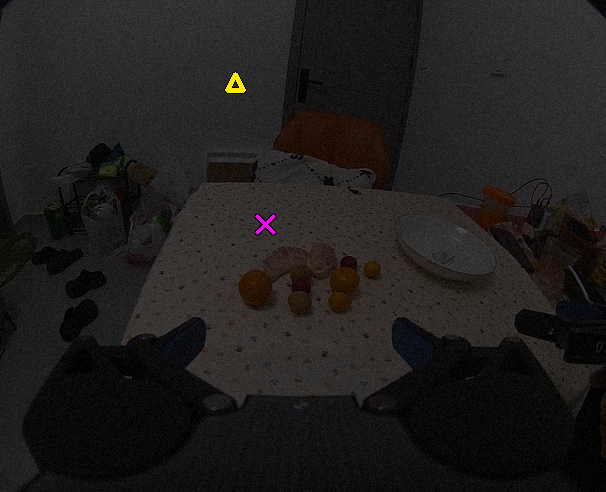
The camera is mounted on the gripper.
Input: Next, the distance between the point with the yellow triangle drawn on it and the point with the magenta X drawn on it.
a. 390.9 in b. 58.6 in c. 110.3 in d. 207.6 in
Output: b.
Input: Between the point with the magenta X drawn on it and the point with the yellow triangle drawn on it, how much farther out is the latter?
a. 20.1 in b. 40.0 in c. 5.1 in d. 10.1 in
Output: b.
